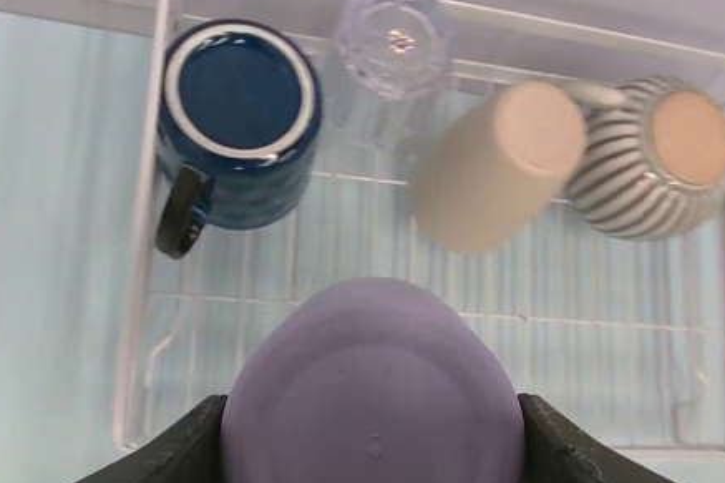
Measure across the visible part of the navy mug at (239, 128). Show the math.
Actual span: about 11.0 cm
Endpoints: (238, 229), (241, 20)
Apparent span = sqrt((241 - 238)^2 + (229 - 20)^2) = 209 px
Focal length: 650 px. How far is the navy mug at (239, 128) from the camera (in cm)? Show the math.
Distance from the camera = focal length * actual span / apparent span = 650 * 11.0 / 209 = 34.2 cm
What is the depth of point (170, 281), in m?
0.416
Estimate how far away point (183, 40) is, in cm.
31.1
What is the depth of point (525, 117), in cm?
32.6
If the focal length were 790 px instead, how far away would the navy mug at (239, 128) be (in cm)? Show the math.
Distance from the camera = focal length * actual span / apparent span = 790 * 11.0 / 209 = 41.6 cm
